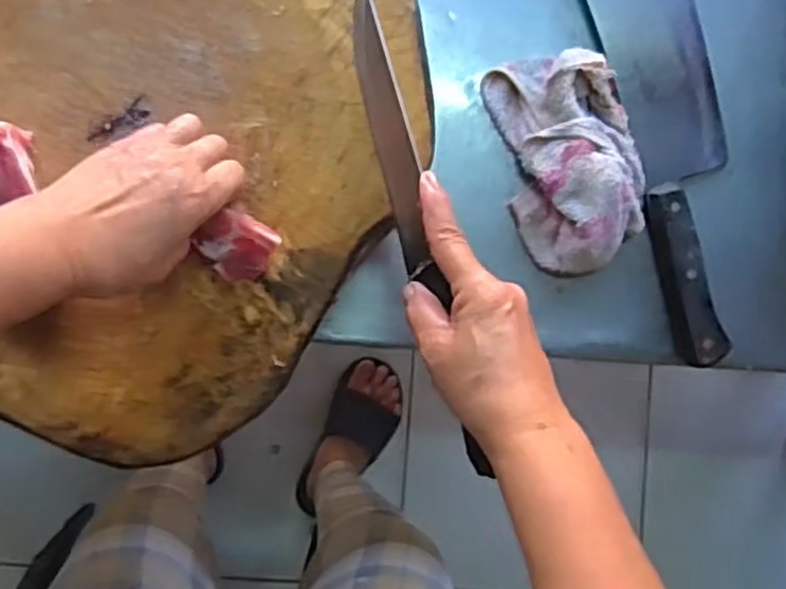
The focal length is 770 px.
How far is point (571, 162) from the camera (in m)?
0.57
